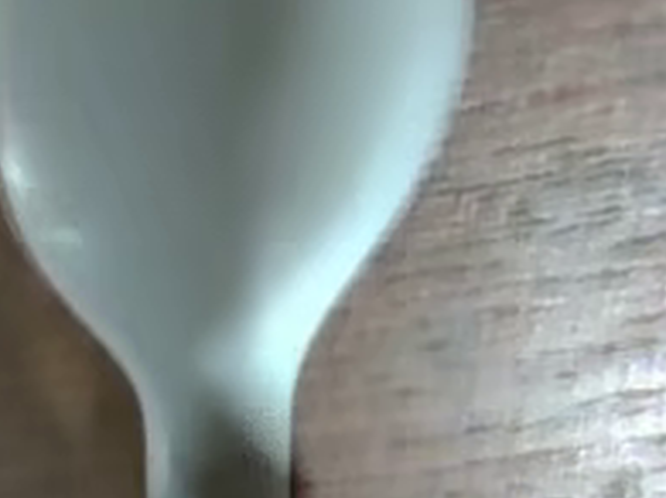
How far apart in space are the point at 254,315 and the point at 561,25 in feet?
0.100

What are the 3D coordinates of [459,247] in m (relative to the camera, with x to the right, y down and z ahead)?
(0.009, 0.000, 0.088)

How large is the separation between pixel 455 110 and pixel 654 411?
3.3 centimetres

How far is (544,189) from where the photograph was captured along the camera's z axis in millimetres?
87

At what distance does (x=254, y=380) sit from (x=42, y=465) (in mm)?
22

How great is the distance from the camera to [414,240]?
8.7 cm

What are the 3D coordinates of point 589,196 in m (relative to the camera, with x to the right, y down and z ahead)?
(0.019, -0.004, 0.087)

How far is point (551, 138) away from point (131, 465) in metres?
0.044

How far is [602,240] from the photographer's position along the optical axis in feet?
0.293

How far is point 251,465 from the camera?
0.091 metres

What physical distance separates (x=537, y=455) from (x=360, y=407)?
16mm

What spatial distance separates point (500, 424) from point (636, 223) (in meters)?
0.021

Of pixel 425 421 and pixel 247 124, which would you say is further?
pixel 425 421

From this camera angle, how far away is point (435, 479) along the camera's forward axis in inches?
3.90

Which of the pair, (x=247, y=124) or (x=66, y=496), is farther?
(x=66, y=496)

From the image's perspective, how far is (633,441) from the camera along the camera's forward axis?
0.099 meters

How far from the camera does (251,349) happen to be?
85 millimetres

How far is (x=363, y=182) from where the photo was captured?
79 millimetres

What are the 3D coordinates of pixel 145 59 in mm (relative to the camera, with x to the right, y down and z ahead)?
(-13, -13, 73)

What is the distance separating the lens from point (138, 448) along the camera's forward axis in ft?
0.309
